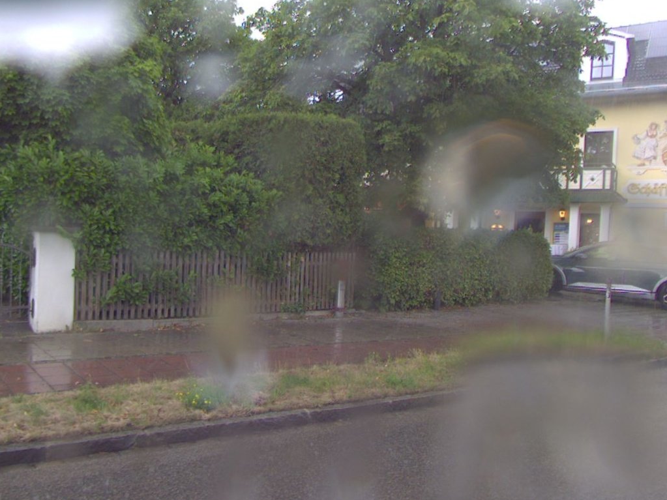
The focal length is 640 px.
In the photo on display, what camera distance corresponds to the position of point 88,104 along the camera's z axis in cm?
806

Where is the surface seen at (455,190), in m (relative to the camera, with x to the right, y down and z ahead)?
(2.43, -1.18, 13.56)

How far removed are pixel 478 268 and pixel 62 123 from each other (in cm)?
941

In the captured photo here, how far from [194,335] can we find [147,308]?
809 mm

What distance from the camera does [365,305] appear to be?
12511 millimetres

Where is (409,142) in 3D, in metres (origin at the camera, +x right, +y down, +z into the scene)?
(1.68, -2.37, 15.10)

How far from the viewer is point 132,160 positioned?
8.57 meters

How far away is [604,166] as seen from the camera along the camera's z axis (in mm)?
24174

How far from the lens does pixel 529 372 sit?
26.4ft

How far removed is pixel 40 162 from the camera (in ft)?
25.5

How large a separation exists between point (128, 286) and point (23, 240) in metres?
1.53

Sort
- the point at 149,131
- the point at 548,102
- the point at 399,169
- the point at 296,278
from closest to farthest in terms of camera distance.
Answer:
the point at 149,131, the point at 296,278, the point at 399,169, the point at 548,102

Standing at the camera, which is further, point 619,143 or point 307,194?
point 619,143

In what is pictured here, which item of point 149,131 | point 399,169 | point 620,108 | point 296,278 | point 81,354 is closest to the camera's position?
point 81,354

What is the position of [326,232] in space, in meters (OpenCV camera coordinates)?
(-0.16, -0.30, 11.24)

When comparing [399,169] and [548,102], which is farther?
[548,102]

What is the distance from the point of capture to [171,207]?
29.9 feet

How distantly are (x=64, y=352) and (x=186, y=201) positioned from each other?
2681 mm

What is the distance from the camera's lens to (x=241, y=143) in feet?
35.9

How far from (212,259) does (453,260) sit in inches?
232

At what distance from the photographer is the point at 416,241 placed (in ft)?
42.5

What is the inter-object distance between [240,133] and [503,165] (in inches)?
261

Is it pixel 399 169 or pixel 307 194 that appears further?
pixel 399 169
